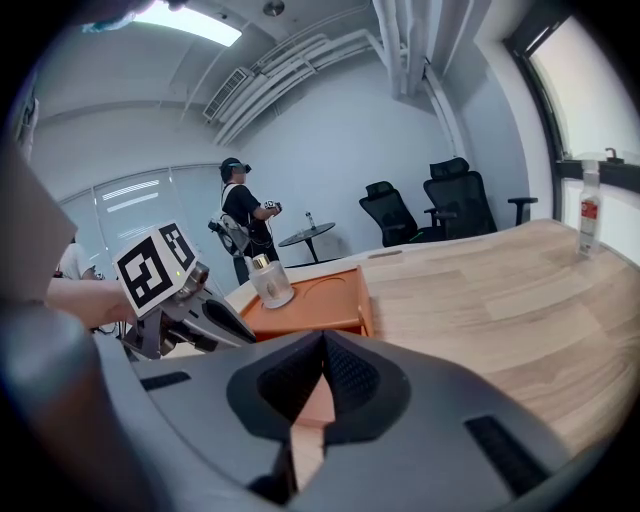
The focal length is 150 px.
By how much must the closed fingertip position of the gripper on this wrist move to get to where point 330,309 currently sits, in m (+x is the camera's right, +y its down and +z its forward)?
(0.019, 0.029, 0.114)

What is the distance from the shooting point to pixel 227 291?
198.0 centimetres

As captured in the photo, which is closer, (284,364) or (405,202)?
(284,364)

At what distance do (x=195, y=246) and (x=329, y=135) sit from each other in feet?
7.635

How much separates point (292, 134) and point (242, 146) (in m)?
1.107

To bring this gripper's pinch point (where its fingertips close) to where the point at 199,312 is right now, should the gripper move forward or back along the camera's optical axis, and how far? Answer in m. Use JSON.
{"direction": "forward", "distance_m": 0.032}

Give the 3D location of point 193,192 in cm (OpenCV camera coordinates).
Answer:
(-184.4, -90.2, 167.4)

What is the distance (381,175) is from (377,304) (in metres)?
1.868

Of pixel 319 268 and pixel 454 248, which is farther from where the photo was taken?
pixel 319 268

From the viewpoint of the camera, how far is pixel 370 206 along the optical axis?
1503mm

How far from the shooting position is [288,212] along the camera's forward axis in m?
2.404

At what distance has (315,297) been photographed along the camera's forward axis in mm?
266

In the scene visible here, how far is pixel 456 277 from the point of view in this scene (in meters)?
0.255

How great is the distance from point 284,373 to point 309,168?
2.329m

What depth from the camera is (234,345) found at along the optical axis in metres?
0.143

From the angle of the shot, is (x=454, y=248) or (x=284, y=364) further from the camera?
(x=454, y=248)

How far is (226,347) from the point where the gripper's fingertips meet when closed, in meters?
0.120

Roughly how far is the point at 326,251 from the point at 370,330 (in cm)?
226.0

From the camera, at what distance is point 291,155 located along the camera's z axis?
1994mm

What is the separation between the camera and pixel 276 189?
7.608ft

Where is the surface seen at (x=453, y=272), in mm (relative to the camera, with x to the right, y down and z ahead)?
(291, 38, 272)

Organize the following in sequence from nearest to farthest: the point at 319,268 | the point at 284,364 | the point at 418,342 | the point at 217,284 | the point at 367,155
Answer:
1. the point at 284,364
2. the point at 418,342
3. the point at 319,268
4. the point at 367,155
5. the point at 217,284

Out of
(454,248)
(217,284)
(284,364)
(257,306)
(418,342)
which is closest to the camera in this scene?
(284,364)

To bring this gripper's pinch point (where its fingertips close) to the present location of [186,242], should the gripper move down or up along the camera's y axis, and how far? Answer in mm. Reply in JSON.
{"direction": "up", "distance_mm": 69}

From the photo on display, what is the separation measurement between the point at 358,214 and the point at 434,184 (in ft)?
3.574

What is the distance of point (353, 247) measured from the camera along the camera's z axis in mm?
2244

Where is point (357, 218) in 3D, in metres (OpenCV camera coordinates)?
(0.486, -0.514, 2.030)
